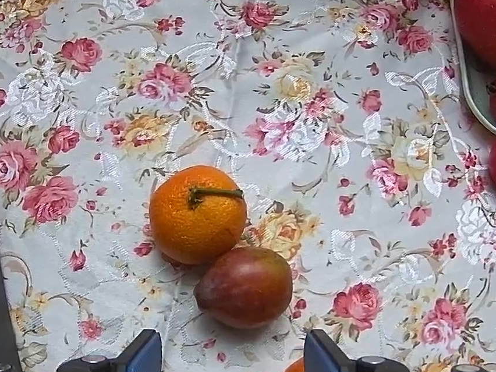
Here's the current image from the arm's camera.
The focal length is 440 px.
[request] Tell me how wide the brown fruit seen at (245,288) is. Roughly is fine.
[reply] approx. 4 centimetres
